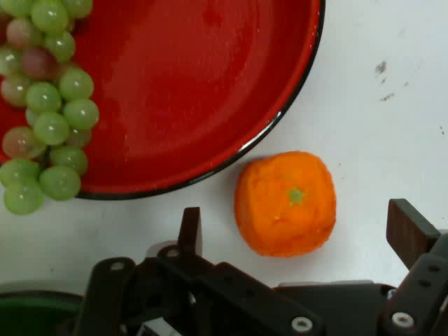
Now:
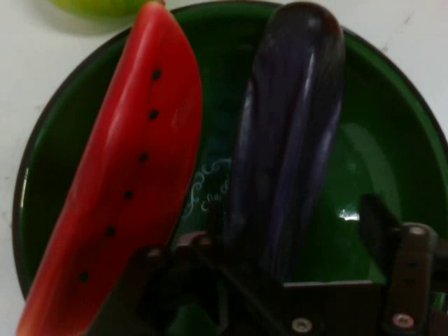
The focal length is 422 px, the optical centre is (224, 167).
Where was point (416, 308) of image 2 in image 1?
on the gripper
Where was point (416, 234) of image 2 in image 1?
out of view
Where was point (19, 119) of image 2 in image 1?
out of view
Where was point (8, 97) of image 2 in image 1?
out of view
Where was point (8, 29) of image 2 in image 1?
out of view
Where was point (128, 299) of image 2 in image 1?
on the gripper
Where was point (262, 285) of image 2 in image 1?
on the gripper
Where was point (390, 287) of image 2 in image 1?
on the gripper
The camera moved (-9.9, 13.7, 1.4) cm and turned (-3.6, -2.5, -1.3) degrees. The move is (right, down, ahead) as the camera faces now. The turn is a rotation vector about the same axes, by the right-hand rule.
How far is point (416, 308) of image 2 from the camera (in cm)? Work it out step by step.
Match in image 1: it moves with the camera, so can't triangulate
Depth by eye ≈ 9.7 cm
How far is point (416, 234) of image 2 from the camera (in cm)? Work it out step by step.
Match in image 1: out of view, so can't triangulate
Depth by eye ≈ 13.9 cm
